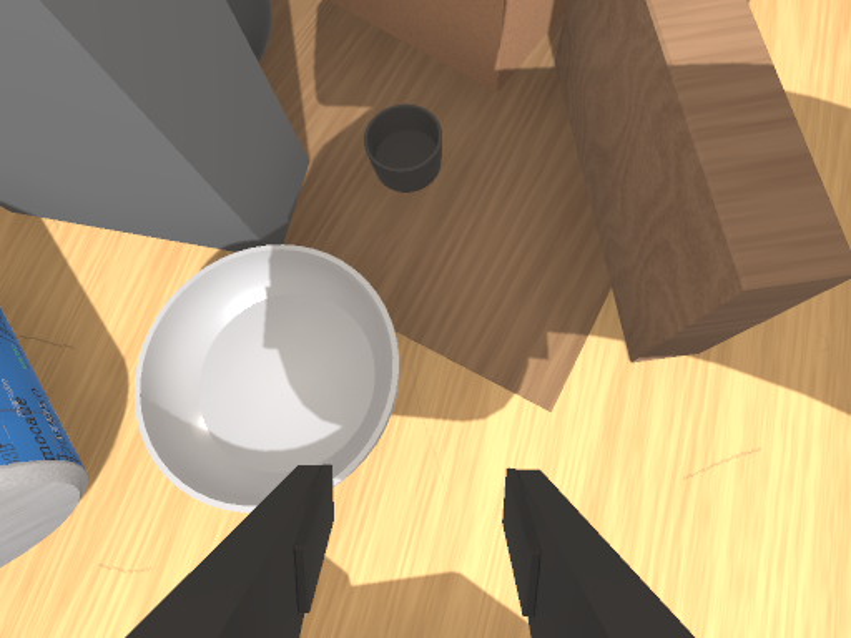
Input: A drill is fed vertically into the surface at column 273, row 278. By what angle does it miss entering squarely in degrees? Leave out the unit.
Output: 53
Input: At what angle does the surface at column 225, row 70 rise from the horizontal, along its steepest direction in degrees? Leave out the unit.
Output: 90
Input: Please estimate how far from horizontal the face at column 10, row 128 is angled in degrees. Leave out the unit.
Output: 90
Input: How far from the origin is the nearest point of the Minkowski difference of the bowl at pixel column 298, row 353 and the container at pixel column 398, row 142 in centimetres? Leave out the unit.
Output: 4.3
